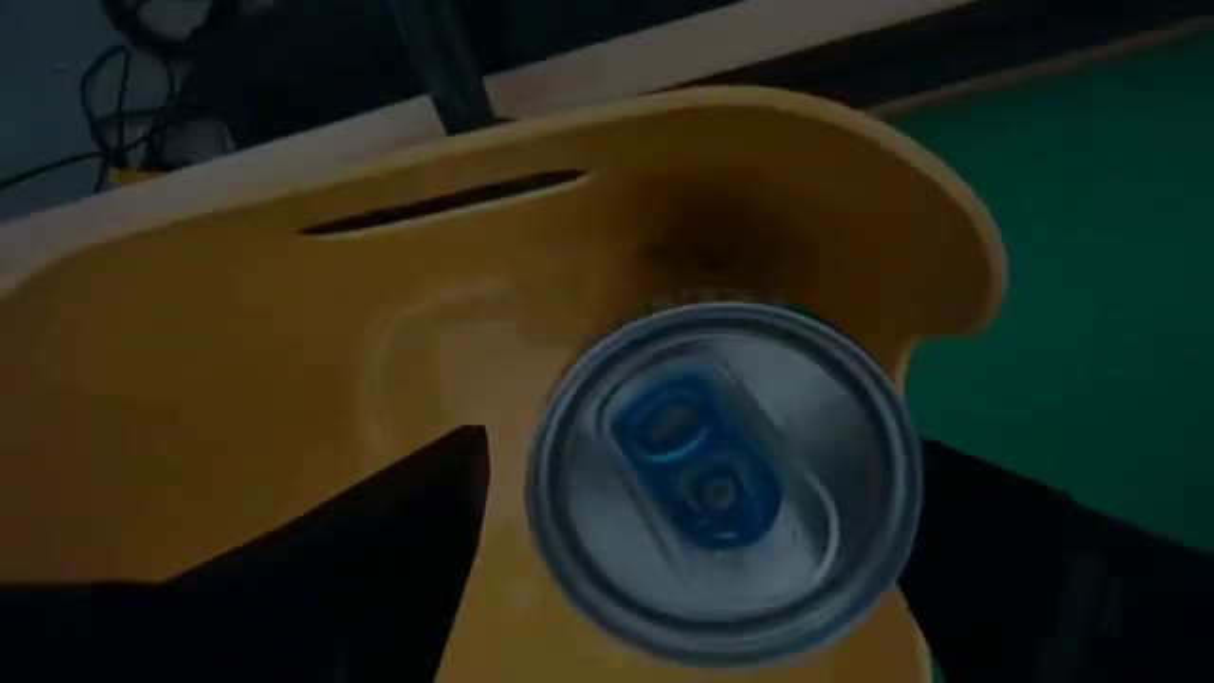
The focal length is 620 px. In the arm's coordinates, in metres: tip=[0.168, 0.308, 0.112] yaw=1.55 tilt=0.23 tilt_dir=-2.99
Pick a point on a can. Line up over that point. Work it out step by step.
Can: at (727, 467)
Going straight down, the gripper lands at: (667, 454)
Offset right in the picture ≈ 0.006 m
Offset up in the picture ≈ 0.008 m, after correcting for the viewing angle (in raw pixels, the point is below the landing spot)
Picture right, in the arm's axes = (cos(yaw), sin(yaw)) = (cos(1.55), sin(1.55)) = (0.021, 1.000)
Picture up, in the arm's axes = (-sin(yaw), cos(yaw)) = (-1.000, 0.021)
Move = offset right * picture right + offset up * picture up = 0.006 * (0.021, 1.000) + 0.008 * (-1.000, 0.021) = (-0.008, 0.006) m
Target = tip + move = (0.168, 0.308) + (-0.008, 0.006) = (0.160, 0.314) m
Distance to move = sqrt((-0.008)^2 + 0.006^2) = 0.010 m
Lined up already (within 0.02 m)? 0.010 < 0.02, so yes
